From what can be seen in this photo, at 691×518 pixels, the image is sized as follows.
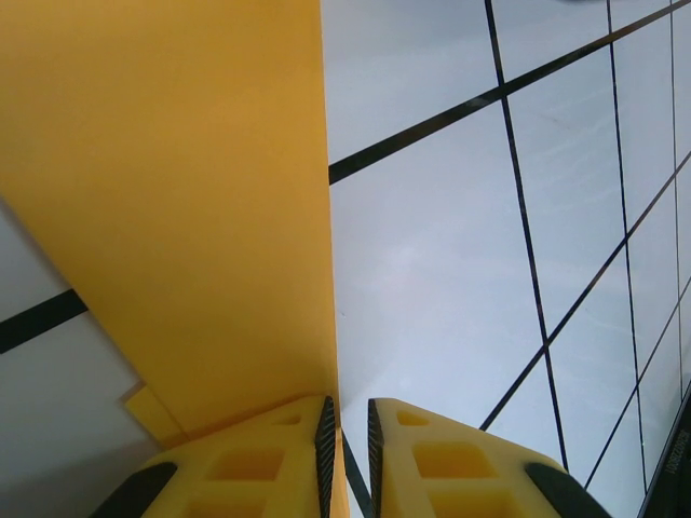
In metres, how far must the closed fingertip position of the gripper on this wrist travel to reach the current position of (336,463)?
0.01

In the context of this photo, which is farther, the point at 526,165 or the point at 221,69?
the point at 526,165

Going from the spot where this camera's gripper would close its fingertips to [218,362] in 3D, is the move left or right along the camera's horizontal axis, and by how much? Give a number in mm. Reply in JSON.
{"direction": "left", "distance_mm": 24}

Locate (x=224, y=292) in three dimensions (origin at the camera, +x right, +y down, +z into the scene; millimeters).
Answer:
(-22, 6, 77)

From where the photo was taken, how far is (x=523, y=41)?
5.55 inches

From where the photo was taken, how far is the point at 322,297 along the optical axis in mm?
92

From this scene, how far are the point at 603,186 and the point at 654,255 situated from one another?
10.4 cm

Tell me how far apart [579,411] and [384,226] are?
0.528 ft

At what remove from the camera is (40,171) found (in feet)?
0.19

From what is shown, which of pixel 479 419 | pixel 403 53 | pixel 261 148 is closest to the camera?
pixel 261 148

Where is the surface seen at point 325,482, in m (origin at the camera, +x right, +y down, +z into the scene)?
(-0.003, 0.043, 0.082)

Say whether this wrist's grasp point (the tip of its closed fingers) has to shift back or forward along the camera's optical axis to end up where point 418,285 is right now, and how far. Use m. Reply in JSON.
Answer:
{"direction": "forward", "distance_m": 0.022}

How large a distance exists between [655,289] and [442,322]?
229 mm

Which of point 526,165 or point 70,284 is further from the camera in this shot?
point 526,165

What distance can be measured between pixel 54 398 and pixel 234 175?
0.147 feet

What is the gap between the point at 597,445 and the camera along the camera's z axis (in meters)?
0.22

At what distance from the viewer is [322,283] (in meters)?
0.09

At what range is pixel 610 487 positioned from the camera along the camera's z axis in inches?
9.58

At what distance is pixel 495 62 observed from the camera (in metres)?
0.13

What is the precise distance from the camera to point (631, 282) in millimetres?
237

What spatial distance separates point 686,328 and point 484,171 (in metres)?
0.32

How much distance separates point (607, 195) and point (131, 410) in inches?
8.52

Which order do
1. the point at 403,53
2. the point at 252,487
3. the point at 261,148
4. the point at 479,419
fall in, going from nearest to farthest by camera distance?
the point at 252,487, the point at 261,148, the point at 403,53, the point at 479,419

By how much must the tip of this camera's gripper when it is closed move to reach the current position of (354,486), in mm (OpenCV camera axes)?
(1, 22, 12)

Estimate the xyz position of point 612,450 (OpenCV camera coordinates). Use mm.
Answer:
(153, 108, 241)

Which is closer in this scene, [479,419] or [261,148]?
[261,148]

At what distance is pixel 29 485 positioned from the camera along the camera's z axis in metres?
0.06
